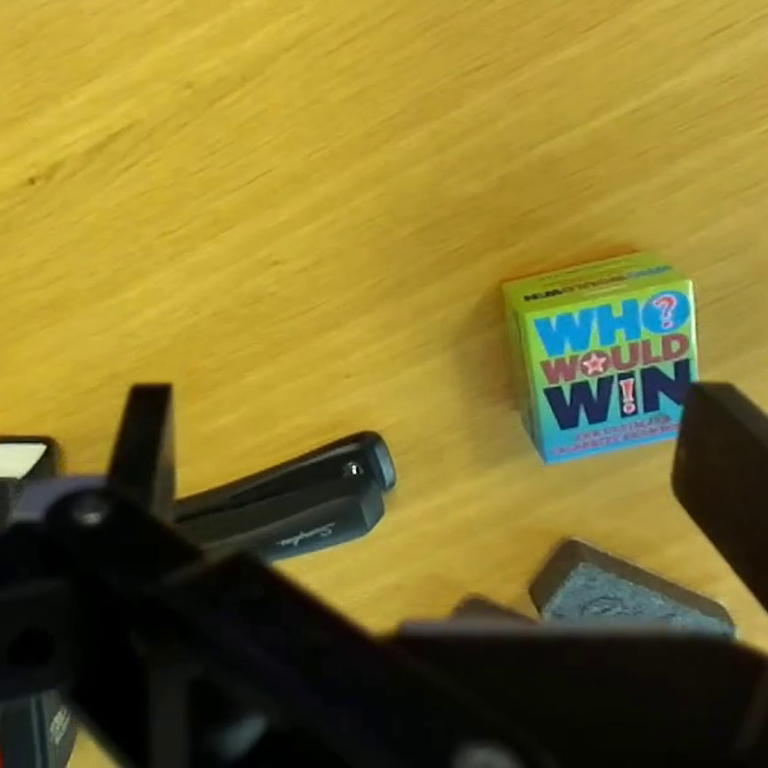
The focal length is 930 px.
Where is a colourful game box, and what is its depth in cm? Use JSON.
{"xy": [599, 314], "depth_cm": 48.3}
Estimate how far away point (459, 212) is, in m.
0.52
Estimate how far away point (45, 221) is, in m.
0.52
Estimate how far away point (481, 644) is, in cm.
9.4
